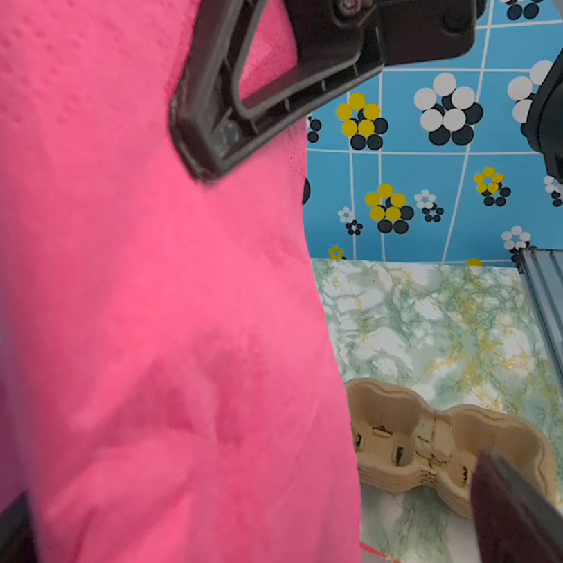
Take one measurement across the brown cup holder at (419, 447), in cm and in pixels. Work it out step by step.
Actual size ≈ 8.9 cm
Opposite edges: (437, 492), (460, 405)
Size in the image = sqrt((460 - 437)^2 + (492 - 405)^2) = 90 px
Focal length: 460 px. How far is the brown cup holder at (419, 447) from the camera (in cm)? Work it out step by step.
Distance from the camera = focal length * actual size / size in the image = 460 * 8.9 / 90 = 45.5 cm
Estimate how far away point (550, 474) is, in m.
0.43
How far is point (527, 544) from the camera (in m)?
0.07
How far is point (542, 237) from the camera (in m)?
0.82
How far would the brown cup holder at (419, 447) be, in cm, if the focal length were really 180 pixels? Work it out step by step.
Distance from the camera = focal length * actual size / size in the image = 180 * 8.9 / 90 = 17.8 cm
